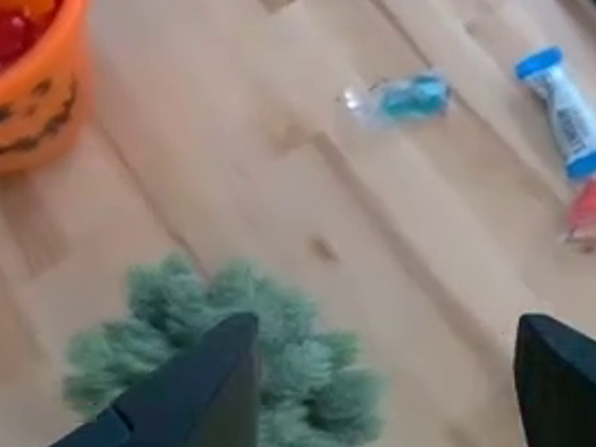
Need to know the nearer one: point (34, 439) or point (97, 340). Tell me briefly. Point (97, 340).
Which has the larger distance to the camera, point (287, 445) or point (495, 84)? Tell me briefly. Point (495, 84) is farther.
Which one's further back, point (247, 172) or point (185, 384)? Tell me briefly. Point (247, 172), I'd say.
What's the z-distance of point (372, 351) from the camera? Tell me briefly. Roughly 0.431 m from the viewpoint.
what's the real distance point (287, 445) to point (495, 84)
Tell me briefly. I get 0.311 m.
